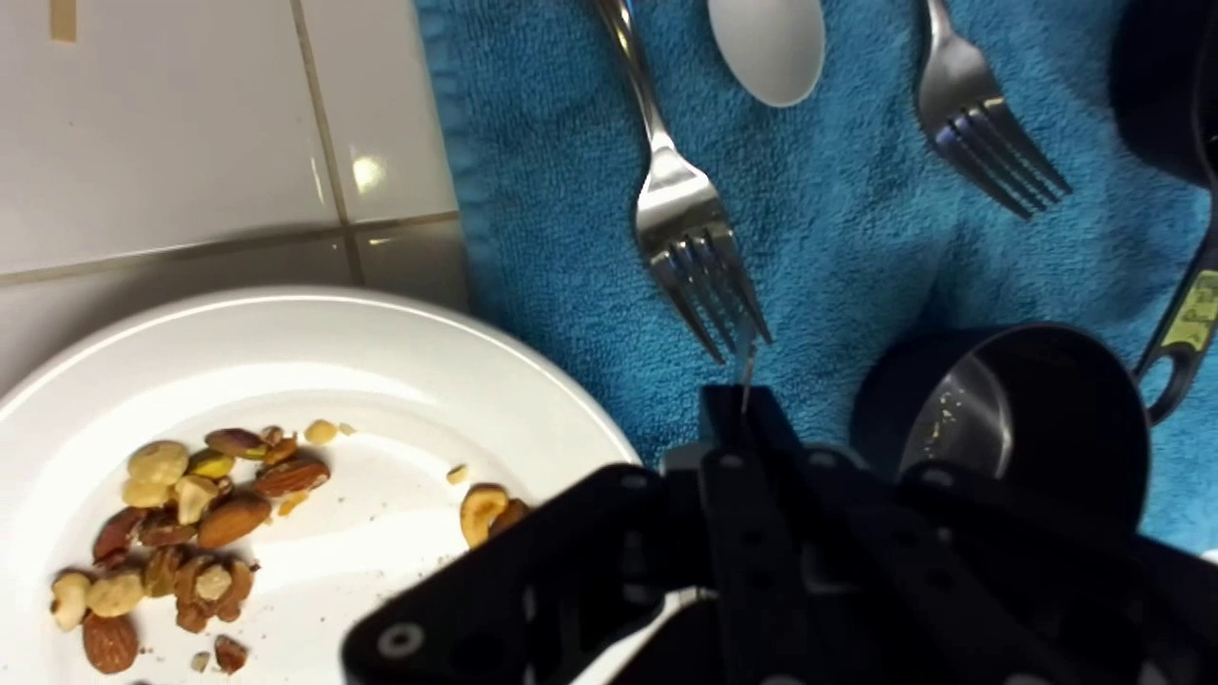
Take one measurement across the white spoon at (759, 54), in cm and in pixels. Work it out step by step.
True size ≈ 3.2 cm
Edge pixels: (720, 54), (825, 54)
Size in the image = 825 − 720 = 105 px
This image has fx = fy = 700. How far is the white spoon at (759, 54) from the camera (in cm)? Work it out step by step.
Distance from the camera = focal length × true size ÷ size in the image = 700 × 3.2 ÷ 105 = 21.3 cm
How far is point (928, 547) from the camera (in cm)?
9.6
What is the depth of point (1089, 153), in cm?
24.2
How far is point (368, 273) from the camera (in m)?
0.209
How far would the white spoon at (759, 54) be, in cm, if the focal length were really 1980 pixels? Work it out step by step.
Distance from the camera = focal length × true size ÷ size in the image = 1980 × 3.2 ÷ 105 = 60.3 cm
